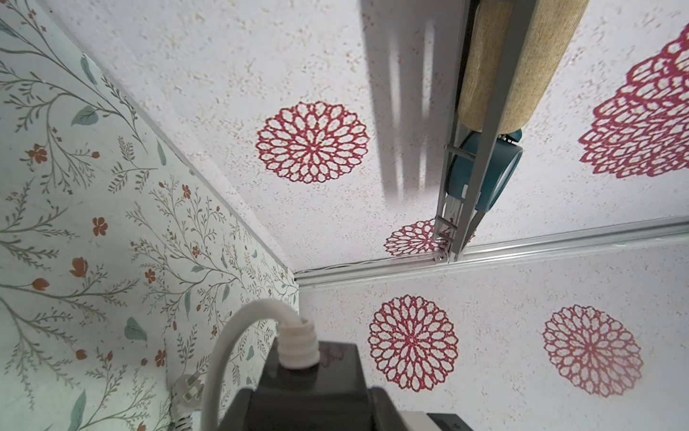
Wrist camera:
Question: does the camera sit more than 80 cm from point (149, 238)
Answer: No

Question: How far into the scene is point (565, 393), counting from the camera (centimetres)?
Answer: Maybe 69.6 cm.

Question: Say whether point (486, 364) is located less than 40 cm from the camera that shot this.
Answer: No

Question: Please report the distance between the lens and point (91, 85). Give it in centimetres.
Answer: Maybe 27.1 cm.

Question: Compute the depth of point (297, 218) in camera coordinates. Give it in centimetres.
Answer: 63.8 cm or so.

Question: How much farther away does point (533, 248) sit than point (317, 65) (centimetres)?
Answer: It's 45.1 cm farther away.

